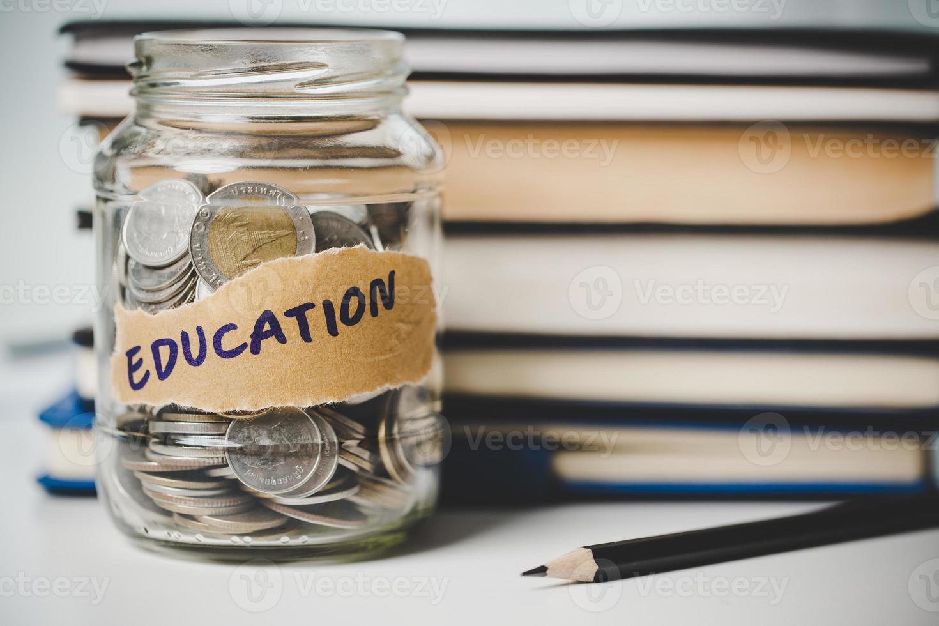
Q: Can the hand, opened 10 centimetres, get around the pile of coins inside jar located at x=267, y=441? Answer yes or no.
A: yes
Q: Of the pile of coins inside jar located at x=267, y=441 and the book located at x=674, y=460, which sits deeper in the scene?
A: the book
Q: Measure longest side of the silver coin located at x=247, y=238.
A: 2.5 centimetres
